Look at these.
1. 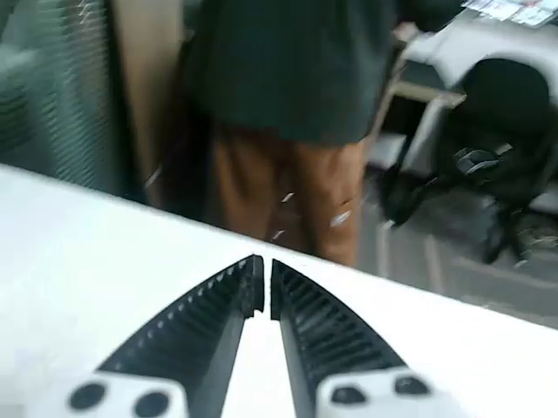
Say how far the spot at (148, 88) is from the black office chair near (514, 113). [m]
1.55 meters

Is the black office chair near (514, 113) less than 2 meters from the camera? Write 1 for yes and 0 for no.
1

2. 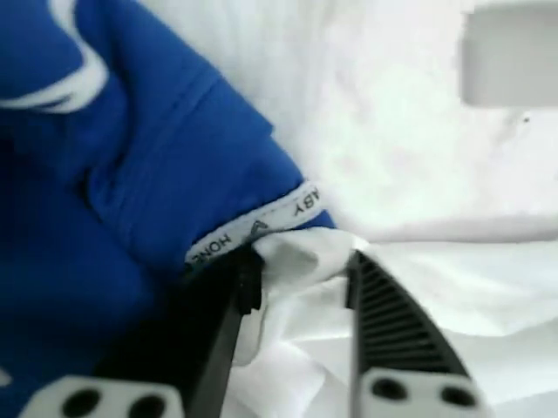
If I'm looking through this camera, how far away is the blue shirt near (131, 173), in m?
0.09 meters

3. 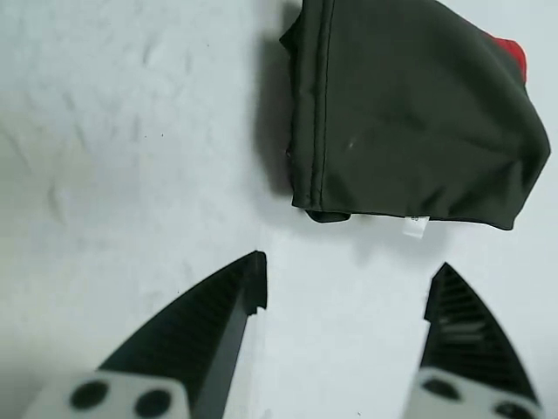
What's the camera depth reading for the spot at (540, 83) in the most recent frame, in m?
0.33 meters

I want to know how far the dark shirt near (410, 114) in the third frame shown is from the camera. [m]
0.25 meters

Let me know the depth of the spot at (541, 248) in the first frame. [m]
2.02 meters

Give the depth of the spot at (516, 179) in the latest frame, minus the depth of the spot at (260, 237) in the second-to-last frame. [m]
0.14 meters

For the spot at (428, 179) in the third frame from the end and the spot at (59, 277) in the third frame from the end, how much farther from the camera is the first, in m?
1.54 meters

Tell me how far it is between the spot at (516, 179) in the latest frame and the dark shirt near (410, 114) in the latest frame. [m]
0.08 meters

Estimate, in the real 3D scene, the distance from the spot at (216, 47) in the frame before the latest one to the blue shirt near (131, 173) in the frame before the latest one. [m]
0.04 meters

